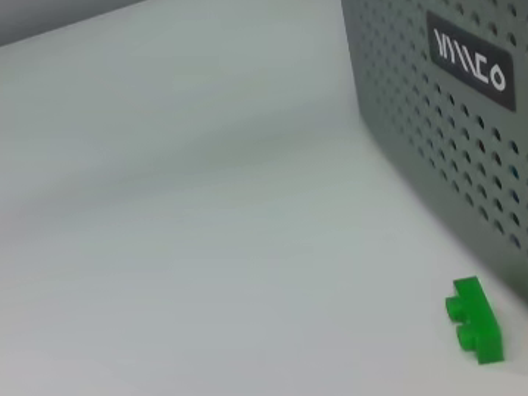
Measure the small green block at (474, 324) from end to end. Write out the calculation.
True size ≈ 3.4 cm
Edges: (457, 279), (489, 362)
Size in the image = √((489 - 457)² + (362 - 279)²) = 89 px
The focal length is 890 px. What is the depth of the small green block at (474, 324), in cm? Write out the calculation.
Distance = focal length × true size / size in the image = 890 × 3.4 / 89 = 34.0 cm
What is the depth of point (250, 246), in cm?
41.8
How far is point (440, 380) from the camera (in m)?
0.329
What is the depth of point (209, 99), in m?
0.545
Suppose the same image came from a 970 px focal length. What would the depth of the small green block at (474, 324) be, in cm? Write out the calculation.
Distance = focal length × true size / size in the image = 970 × 3.4 / 89 = 37.1 cm
